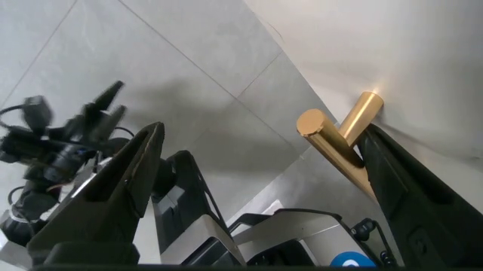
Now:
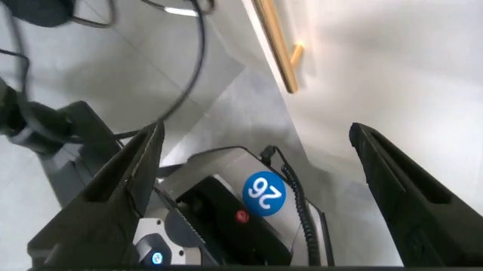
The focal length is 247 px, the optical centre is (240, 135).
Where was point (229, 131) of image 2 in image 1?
[324, 181]
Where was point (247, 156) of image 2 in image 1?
[339, 228]
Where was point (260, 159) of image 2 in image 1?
[354, 235]
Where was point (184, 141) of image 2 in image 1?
[275, 183]
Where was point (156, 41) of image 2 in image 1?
[257, 93]
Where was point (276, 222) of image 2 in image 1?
out of view
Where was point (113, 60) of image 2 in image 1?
[217, 111]
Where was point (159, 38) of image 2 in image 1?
[260, 90]
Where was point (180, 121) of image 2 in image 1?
[274, 163]
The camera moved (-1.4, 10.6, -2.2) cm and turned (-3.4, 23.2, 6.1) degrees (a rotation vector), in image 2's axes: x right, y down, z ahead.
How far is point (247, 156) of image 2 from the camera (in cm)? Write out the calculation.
Match in image 1: (339, 228)
Lens distortion: small
Without the rotation = (339, 228) rotated by (3.4, -23.2, -6.1) degrees = (241, 200)
Disparity in y = 200 - 156 = 44 px
Pixels from centre = 200 - 135 = 65 px
Depth = (focal length * move down - pixels from centre * move ahead) / disparity = (247 * 10.6 - 65 * (-2.2)) / 44 = (2618.2 - (-143)) / 44 = 2761.2 / 44 = 62.8 cm
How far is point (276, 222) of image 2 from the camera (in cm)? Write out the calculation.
Match in image 1: out of view, so can't triangulate
Estimated depth ≈ 54.6 cm
